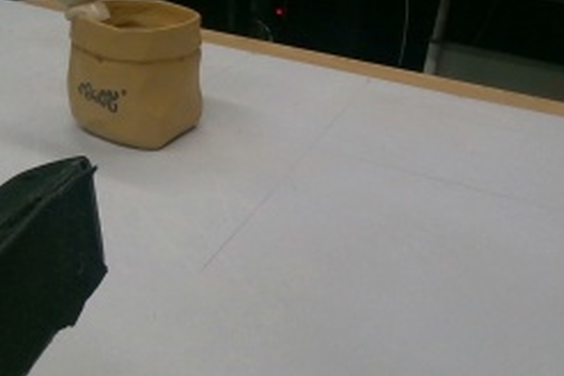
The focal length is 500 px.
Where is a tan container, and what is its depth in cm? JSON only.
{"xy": [136, 51], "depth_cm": 28.0}
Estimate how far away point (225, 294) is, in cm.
21.2
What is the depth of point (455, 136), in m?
0.363
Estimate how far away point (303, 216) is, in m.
0.265
